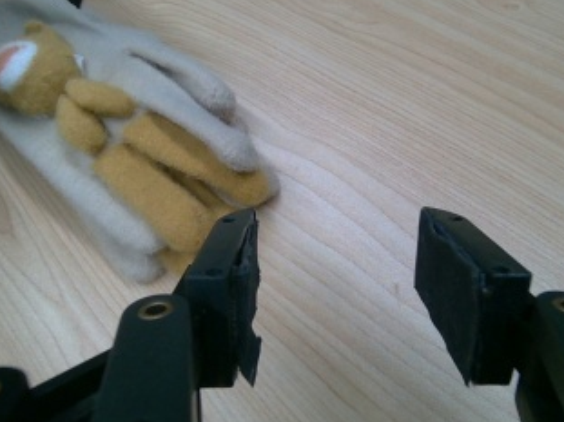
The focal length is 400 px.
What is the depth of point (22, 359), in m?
0.159
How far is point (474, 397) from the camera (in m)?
0.144
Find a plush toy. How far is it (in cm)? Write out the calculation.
Location: (136, 147)
Opposite edges: (40, 169), (178, 55)
Apparent size = √((178 - 40)² + (169 - 55)²) = 179 px
Actual size ≈ 8.2 cm
Depth = focal length × actual size / apparent size = 400 × 8.2 / 179 = 18.3 cm
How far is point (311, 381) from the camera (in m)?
0.150
